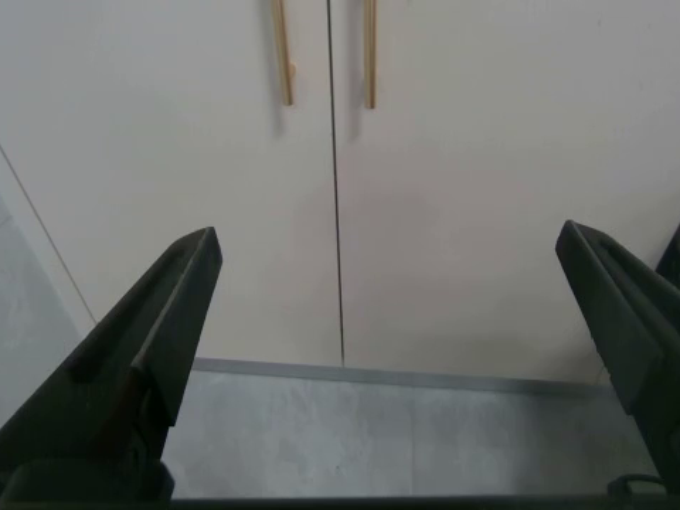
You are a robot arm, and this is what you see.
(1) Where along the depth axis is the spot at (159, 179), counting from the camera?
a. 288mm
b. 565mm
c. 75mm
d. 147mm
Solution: b
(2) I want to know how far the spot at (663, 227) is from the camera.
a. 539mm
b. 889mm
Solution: a
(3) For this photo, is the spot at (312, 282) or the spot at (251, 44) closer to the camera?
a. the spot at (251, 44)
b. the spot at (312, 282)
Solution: a
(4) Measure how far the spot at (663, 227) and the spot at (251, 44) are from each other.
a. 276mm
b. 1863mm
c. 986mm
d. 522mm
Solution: d
